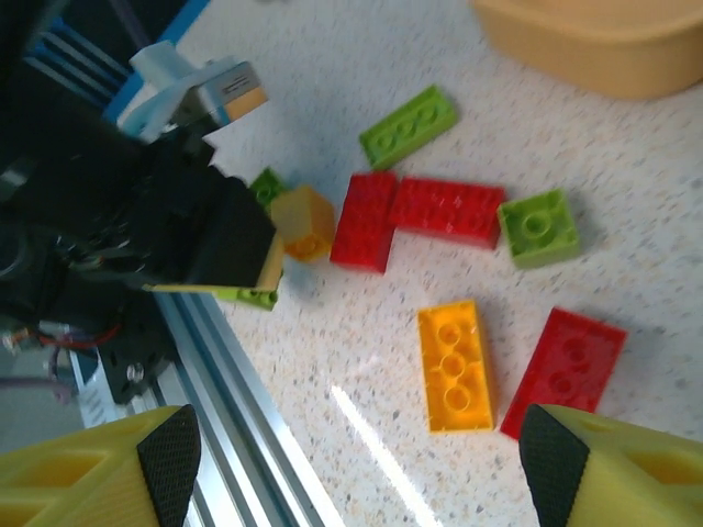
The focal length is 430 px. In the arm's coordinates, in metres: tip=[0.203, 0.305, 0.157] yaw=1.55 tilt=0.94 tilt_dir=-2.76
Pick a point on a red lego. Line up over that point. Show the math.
Red lego: at (569, 368)
Where the gripper would land: (489, 433)
Gap right in the picture ≈ 0.038 m
Gap up in the picture ≈ 0.027 m
Picture right, in the arm's axes = (cos(yaw), sin(yaw)) = (cos(1.55), sin(1.55)) = (0.021, 1.000)
Picture up, in the arm's axes = (-sin(yaw), cos(yaw)) = (-1.000, 0.021)
Move = gap right * picture right + gap up * picture up = 0.038 * (0.021, 1.000) + 0.027 * (-1.000, 0.021) = (-0.026, 0.039) m
Goal = tip + move = (0.203, 0.305) + (-0.026, 0.039) = (0.177, 0.344) m
Length of the move = sqrt((-0.026)^2 + 0.039^2) = 0.047 m
Lined up before moving (within 0.02 m)? 0.047 >= 0.02, so no
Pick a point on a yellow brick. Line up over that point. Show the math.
Yellow brick: at (459, 387)
Where the gripper would land: (489, 433)
Gap right in the picture ≈ -0.011 m
Gap up in the picture ≈ 0.022 m
Picture right, in the arm's axes = (cos(yaw), sin(yaw)) = (cos(1.55), sin(1.55)) = (0.021, 1.000)
Picture up, in the arm's axes = (-sin(yaw), cos(yaw)) = (-1.000, 0.021)
Move = gap right * picture right + gap up * picture up = -0.011 * (0.021, 1.000) + 0.022 * (-1.000, 0.021) = (-0.022, -0.011) m
Goal = tip + move = (0.203, 0.305) + (-0.022, -0.011) = (0.181, 0.294) m
Length of the move = sqrt((-0.022)^2 + (-0.011)^2) = 0.025 m
Lined up before moving (within 0.02 m)? 0.025 >= 0.02, so no
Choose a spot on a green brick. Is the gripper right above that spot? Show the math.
Green brick: at (428, 115)
Where the gripper would land: (489, 433)
Gap right in the picture ≈ -0.017 m
Gap up in the picture ≈ 0.198 m
Picture right, in the arm's axes = (cos(yaw), sin(yaw)) = (cos(1.55), sin(1.55)) = (0.021, 1.000)
Picture up, in the arm's axes = (-sin(yaw), cos(yaw)) = (-1.000, 0.021)
Move = gap right * picture right + gap up * picture up = -0.017 * (0.021, 1.000) + 0.198 * (-1.000, 0.021) = (-0.198, -0.013) m
Goal = tip + move = (0.203, 0.305) + (-0.198, -0.013) = (0.005, 0.292) m
Length of the move = sqrt((-0.198)^2 + (-0.013)^2) = 0.198 m
Lined up (within 0.02 m)? 0.198 >= 0.02, so no
